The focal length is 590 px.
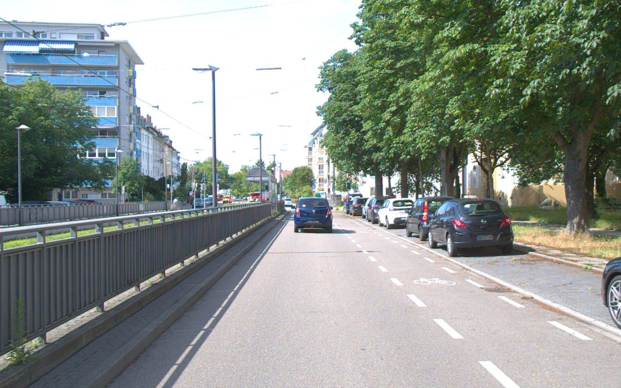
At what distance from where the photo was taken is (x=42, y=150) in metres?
52.8

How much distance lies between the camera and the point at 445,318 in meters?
7.63

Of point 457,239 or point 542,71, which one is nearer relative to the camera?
point 542,71

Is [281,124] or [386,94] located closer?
[386,94]

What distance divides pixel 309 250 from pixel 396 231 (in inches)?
409

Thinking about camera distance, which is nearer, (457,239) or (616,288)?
(616,288)

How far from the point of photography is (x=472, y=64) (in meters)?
19.9

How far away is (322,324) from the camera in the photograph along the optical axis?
7065mm

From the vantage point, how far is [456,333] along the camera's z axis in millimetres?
6732

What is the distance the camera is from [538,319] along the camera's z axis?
7643 millimetres

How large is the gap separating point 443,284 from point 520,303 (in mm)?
1972

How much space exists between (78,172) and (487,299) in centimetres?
5453

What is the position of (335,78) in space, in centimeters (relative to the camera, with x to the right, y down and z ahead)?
(193, -844, 4540)

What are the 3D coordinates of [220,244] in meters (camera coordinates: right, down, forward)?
(-2.32, 1.23, 15.26)

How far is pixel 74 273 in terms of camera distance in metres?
5.67

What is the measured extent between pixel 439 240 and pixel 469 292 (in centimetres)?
789

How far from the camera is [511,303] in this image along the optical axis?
8.93 metres

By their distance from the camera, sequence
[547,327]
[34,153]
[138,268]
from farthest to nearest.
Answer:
[34,153]
[138,268]
[547,327]

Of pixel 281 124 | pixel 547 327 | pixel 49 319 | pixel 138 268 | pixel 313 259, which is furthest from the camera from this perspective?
pixel 281 124

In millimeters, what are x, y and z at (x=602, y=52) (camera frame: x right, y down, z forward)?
(5252, -2425, 10514)

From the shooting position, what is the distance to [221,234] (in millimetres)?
15405

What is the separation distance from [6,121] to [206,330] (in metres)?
47.6

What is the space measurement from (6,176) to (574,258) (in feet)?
156
